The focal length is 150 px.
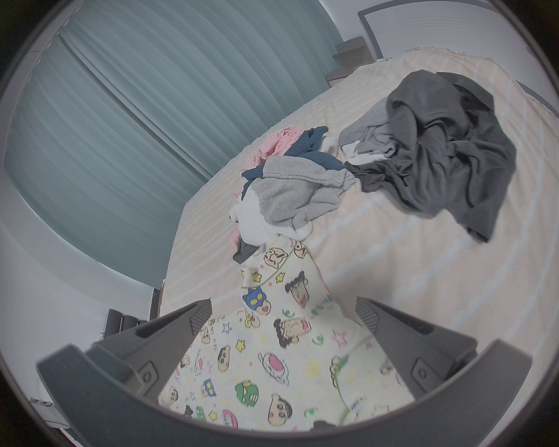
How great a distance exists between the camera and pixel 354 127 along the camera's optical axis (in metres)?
0.32

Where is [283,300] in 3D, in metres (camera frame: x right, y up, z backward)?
(0.007, -0.126, -0.239)

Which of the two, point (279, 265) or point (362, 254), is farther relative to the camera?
point (279, 265)

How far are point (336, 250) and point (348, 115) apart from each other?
1.654 feet

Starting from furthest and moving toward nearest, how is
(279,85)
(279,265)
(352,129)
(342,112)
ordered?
(279,85) → (342,112) → (352,129) → (279,265)

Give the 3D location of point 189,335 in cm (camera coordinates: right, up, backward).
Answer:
(-4.8, -5.9, -6.3)

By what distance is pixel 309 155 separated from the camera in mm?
296

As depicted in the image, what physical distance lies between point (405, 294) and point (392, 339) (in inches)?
5.96

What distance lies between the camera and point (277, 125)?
2.805 ft

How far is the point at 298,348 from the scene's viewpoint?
0.590ft

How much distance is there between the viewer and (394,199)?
22.9 centimetres

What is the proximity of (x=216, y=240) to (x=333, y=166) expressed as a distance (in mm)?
416

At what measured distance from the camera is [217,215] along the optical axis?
0.60 metres

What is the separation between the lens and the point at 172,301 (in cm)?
46.8

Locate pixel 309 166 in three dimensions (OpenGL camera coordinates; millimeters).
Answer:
(58, 110, -286)

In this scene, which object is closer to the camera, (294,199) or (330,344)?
(330,344)

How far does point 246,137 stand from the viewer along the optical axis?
42.85 inches

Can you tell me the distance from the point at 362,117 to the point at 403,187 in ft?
0.80

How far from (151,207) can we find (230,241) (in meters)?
1.22

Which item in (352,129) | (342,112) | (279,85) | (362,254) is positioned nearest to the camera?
(362,254)

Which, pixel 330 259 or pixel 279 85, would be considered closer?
pixel 330 259

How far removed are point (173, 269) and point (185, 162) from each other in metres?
0.84

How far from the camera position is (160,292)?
163.3 centimetres
